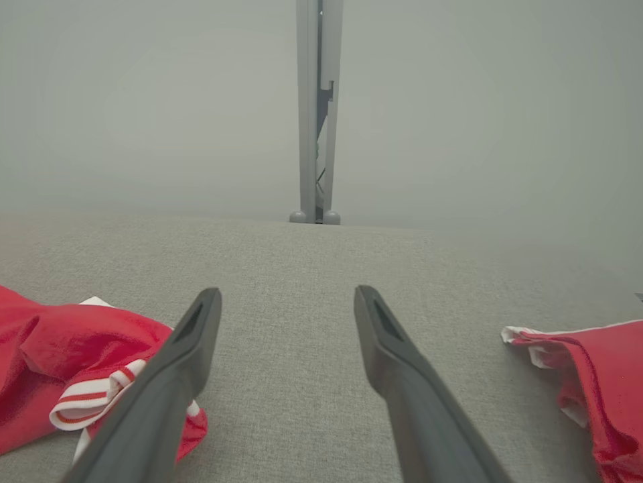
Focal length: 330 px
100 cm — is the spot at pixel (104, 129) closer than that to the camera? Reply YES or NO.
YES
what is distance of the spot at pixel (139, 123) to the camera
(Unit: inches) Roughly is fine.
It's about 26 in away.
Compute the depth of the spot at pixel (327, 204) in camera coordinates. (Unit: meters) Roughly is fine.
Its depth is about 0.77 m.
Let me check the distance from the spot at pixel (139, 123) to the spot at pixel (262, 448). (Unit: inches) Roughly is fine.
That's roughly 27 in.
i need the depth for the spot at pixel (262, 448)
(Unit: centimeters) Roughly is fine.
The depth is 20 cm.
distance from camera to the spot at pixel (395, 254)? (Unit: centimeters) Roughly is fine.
Approximately 40 cm.
